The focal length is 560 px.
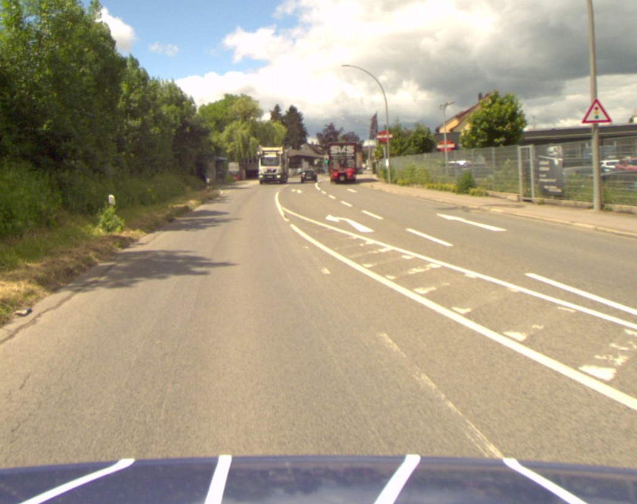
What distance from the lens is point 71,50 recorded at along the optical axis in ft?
45.3

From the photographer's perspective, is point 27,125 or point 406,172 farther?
point 406,172

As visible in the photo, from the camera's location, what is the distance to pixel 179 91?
44.1m

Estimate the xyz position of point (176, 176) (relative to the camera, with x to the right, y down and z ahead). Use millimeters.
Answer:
(-9844, -5039, 36233)

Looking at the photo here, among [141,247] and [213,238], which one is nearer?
[141,247]

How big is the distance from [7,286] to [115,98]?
1375cm

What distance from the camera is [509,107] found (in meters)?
29.8

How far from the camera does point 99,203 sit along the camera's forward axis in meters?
15.6

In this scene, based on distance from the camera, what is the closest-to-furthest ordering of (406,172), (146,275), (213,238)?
(146,275) → (213,238) → (406,172)

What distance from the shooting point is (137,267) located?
9.63 metres

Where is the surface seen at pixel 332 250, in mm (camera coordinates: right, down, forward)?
(158, -67, 11410)

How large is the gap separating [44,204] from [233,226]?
19.3ft

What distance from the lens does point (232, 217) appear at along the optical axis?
19.5m

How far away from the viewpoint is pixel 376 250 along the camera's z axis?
37.6ft

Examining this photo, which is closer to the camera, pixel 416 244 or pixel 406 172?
pixel 416 244

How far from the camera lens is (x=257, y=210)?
22.7 m

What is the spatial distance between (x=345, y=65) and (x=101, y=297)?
140ft

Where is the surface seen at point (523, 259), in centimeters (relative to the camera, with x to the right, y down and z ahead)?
(343, 7, 1051)

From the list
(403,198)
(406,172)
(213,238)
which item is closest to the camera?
(213,238)

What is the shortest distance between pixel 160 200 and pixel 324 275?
1670 centimetres

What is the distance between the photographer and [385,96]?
46712mm

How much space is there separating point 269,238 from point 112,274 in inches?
198

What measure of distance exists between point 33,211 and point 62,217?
2.42m
